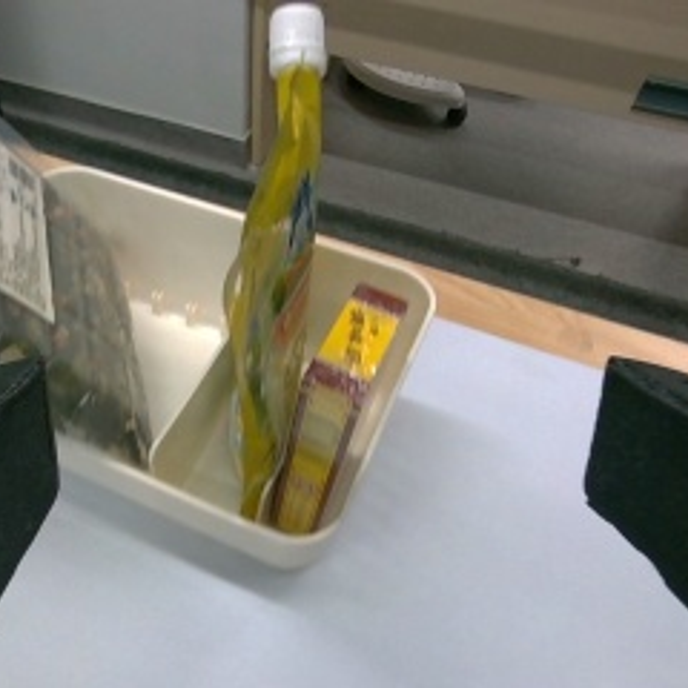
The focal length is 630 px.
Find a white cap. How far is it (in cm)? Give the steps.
Position in the image: (288, 53)
Endpoints: (270, 40), (322, 40)
Apparent span = 322 - 270 = 52 px
True span ≈ 1.8 cm
Distance = focal length * true span / apparent span = 630 * 1.8 / 52 = 21.8 cm
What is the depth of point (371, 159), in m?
1.65
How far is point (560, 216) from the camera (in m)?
1.51
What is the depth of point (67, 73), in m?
1.63
